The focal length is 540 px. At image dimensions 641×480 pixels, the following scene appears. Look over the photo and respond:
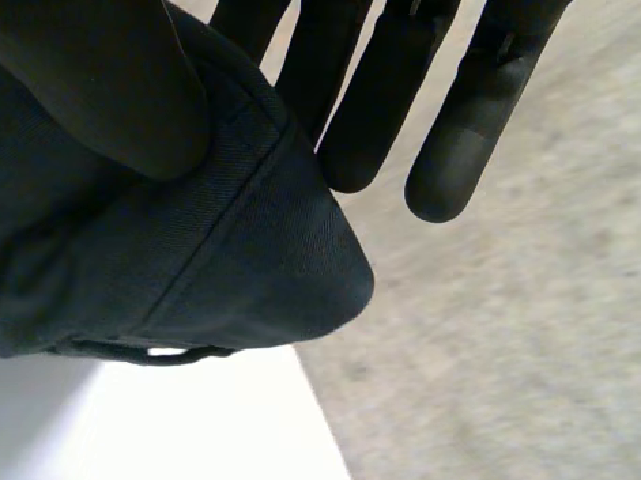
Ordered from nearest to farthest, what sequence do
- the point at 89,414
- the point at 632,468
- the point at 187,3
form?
the point at 89,414 → the point at 632,468 → the point at 187,3

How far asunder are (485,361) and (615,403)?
5.25 inches

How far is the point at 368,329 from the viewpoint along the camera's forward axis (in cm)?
71.5

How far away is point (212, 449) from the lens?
49.1 centimetres

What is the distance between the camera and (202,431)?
1.606 feet

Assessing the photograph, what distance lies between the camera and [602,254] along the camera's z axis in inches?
24.39

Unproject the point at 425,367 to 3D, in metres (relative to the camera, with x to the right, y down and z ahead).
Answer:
(0.127, 0.156, 0.681)

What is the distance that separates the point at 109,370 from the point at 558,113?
0.568 meters

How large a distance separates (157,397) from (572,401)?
1.453 feet

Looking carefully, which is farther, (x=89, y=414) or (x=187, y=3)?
(x=187, y=3)

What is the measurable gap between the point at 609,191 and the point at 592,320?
145 mm

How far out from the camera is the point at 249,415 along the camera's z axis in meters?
0.570

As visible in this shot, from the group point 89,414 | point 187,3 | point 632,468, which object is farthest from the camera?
point 187,3

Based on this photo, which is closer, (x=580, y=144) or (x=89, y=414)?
(x=89, y=414)

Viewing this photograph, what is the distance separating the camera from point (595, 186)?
63.0cm

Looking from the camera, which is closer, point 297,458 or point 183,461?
point 183,461

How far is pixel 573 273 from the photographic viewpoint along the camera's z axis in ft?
2.064

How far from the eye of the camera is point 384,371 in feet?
2.298

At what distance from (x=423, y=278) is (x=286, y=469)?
280mm

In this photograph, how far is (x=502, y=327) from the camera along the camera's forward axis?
652 millimetres

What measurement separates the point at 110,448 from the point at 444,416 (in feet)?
1.350

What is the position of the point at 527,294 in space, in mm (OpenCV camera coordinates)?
(237, 62, 645)

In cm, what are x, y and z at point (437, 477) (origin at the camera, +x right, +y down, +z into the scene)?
(13.6, 28.0, 66.2)
